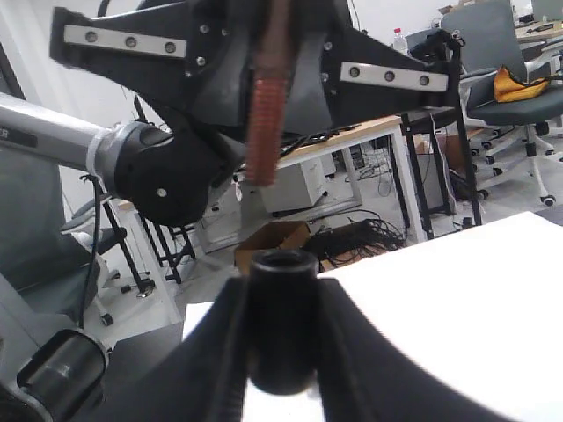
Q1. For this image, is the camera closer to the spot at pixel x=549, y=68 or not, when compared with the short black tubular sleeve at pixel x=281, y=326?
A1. nope

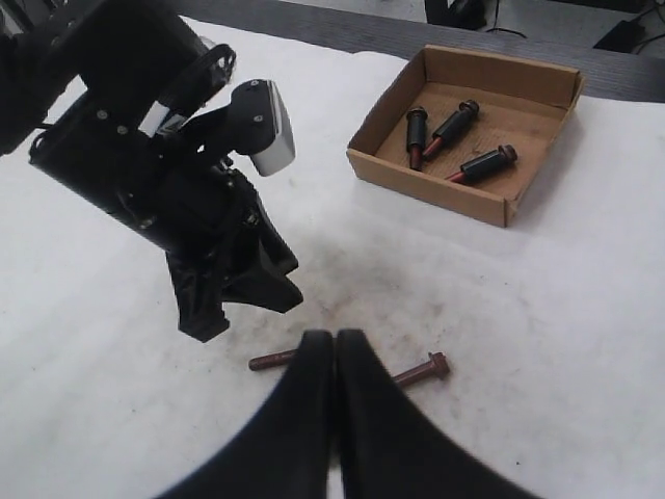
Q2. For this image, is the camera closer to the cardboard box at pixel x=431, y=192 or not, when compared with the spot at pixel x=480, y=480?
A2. nope

